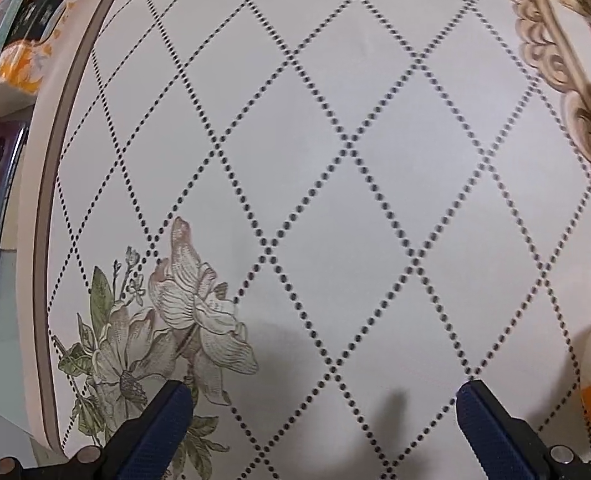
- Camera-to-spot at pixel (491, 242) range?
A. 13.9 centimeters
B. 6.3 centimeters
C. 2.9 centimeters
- A
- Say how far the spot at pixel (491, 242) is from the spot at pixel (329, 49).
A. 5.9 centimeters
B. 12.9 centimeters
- B
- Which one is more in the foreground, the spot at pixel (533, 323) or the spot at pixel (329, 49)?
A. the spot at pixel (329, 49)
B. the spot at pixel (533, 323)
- B
